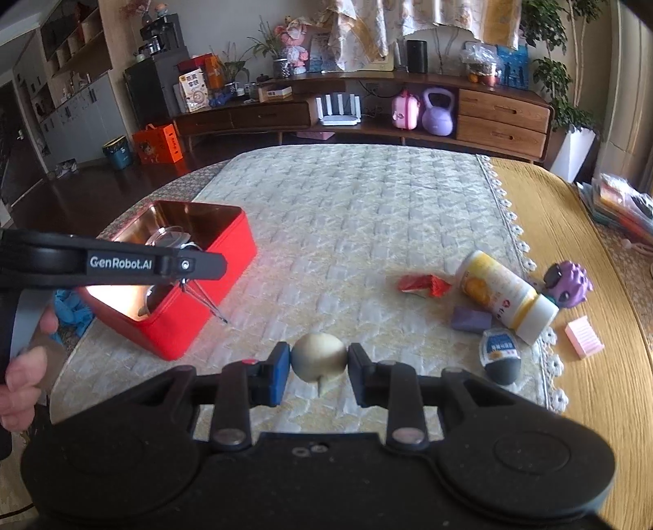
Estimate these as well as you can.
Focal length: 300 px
What's the z-distance of the red wrapper at column 425, row 283 from the camera (mm)? Roughly is fine.
285 mm.
What's the z-distance of the cream egg-shaped ball at column 319, row 355 from the camera (mm)? Roughly is fine.
127 mm.
What's the z-distance of the yellow-and-white bottle at column 504, row 296 from the camera (mm)? Roughly is fine.
239 mm.
What's the z-distance of pixel column 188, row 231 from the camera (mm)? Roughly is fine.
408 mm.
What's the z-distance of the purple toy at column 568, row 283 from the camera (mm)? Roughly is fine.
236 mm.
What's the z-distance of the blue label at column 501, row 355 from the camera (mm)? Roughly is fine.
222 mm.
At what distance from the camera does the purple block at column 469, row 319 appear (mm)? Roughly is fine.
254 mm.
